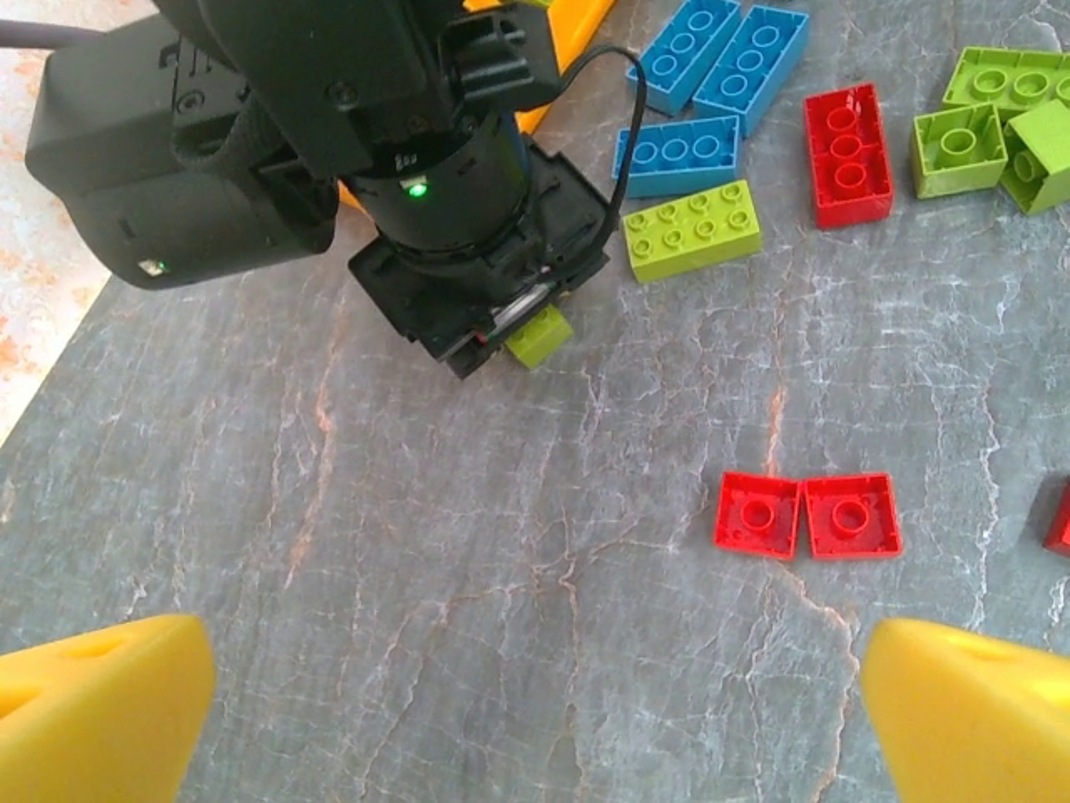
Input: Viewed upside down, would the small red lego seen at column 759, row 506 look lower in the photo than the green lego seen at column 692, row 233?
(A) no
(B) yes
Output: (A)
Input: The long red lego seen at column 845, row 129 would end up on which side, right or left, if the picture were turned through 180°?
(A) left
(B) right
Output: (A)
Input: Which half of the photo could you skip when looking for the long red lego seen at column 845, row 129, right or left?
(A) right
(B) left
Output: (B)
